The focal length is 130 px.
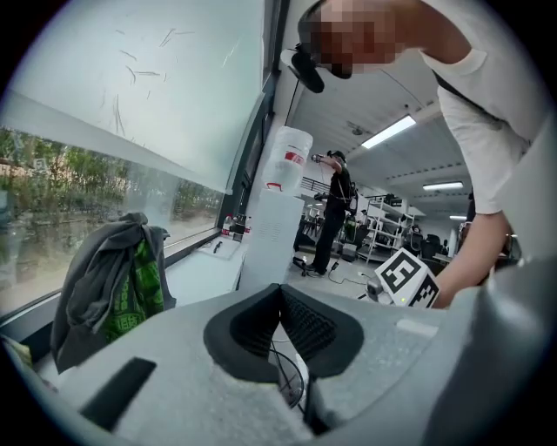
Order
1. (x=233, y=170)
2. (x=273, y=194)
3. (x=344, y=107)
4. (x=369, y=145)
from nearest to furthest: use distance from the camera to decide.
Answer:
(x=273, y=194) → (x=233, y=170) → (x=344, y=107) → (x=369, y=145)

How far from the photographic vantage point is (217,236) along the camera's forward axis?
44.41 inches

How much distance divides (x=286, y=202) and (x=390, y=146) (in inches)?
140.73

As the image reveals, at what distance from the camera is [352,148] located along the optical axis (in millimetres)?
3211

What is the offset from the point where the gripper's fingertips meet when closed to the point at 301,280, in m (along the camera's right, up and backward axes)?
(0.307, -0.743, -1.527)

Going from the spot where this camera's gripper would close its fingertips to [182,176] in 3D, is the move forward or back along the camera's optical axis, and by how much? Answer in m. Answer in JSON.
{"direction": "forward", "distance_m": 0.419}

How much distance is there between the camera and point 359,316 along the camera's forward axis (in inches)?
1.96

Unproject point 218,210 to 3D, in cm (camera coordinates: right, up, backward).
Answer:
(-62.3, 11.0, -129.7)

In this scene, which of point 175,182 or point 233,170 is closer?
point 175,182

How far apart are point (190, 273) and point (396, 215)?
19.658ft

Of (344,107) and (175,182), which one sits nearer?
(175,182)

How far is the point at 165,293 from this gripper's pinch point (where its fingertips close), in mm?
405

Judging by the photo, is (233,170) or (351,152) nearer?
(233,170)

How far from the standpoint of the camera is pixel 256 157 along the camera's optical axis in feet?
7.040

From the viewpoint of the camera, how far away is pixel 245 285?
0.821 metres

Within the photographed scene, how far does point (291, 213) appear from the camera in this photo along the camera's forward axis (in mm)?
826

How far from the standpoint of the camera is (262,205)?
80.2 centimetres

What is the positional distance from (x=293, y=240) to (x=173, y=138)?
822mm

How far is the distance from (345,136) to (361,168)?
181.4cm

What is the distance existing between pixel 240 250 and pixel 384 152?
4135 mm

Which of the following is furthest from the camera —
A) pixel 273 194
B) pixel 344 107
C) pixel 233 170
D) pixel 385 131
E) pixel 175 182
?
pixel 344 107

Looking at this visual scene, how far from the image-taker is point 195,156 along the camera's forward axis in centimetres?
58.6

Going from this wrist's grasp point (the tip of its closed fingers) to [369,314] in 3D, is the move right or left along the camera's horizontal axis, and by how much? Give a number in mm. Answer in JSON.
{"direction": "right", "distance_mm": 37}

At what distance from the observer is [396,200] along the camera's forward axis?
13.753ft

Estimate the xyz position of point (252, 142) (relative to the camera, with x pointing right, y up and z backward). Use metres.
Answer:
(-0.284, 0.895, -1.353)

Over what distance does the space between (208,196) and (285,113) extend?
8.274ft

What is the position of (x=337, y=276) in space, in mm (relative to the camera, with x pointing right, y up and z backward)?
(1014, -952, -2033)
